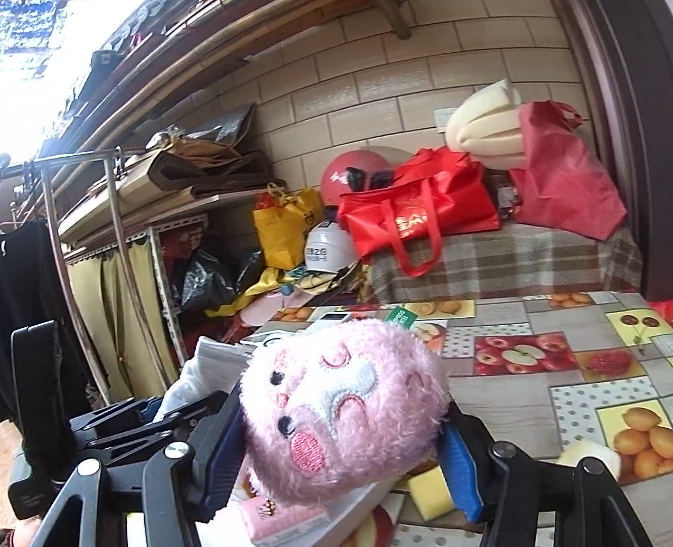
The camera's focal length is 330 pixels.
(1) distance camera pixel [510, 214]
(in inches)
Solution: 31.7 inches.
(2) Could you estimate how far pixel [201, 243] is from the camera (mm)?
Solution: 1176 millimetres.
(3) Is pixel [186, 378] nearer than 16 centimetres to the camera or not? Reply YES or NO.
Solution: NO.
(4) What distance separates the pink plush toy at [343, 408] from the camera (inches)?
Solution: 3.2 inches.
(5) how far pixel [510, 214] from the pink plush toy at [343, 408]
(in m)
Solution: 0.891 metres.
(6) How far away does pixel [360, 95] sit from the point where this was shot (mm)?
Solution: 1053 millimetres.
